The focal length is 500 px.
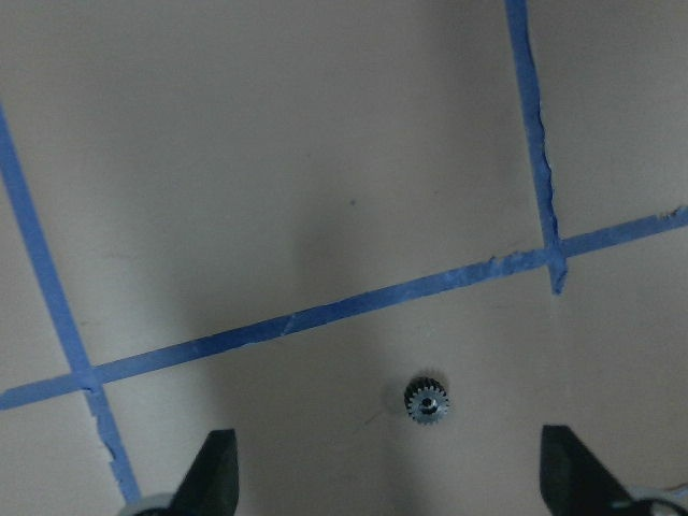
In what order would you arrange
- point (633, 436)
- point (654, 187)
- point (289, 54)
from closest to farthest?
point (289, 54), point (654, 187), point (633, 436)

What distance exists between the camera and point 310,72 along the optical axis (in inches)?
8.44

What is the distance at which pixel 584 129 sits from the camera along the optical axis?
226 mm

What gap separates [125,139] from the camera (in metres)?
0.215

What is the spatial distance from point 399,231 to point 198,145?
0.097 m

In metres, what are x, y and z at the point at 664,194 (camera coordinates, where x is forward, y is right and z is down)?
(0.234, 0.149, -0.030)

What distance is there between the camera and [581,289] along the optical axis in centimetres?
24.1

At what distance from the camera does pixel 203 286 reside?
0.229 m

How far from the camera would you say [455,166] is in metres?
0.226

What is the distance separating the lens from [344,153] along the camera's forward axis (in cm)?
22.2

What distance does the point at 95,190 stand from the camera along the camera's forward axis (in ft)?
0.717

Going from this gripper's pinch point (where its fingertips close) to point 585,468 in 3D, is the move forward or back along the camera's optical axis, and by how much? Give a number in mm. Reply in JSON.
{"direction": "back", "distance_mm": 41}

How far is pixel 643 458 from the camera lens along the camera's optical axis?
0.261 meters

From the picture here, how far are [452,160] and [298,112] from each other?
7.2 centimetres

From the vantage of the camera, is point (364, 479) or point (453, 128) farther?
point (364, 479)

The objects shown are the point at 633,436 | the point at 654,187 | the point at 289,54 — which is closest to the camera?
the point at 289,54

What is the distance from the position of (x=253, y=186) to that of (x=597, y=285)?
17.0 cm

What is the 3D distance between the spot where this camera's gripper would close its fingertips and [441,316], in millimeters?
90

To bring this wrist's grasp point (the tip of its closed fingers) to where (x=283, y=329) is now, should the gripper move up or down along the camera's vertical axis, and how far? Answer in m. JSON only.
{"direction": "up", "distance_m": 0.024}

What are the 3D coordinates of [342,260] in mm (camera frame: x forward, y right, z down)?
(231, -3, 2)

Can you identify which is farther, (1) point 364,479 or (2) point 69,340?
(1) point 364,479

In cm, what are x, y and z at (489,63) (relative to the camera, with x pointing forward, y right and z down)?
(21.8, 6.2, -8.5)

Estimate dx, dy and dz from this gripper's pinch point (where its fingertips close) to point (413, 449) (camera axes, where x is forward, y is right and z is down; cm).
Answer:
(9.1, 2.1, 3.9)

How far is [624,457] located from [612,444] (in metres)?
0.011

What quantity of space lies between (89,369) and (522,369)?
0.209 metres

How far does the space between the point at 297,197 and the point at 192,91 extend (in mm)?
63

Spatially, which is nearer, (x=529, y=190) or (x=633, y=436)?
(x=529, y=190)
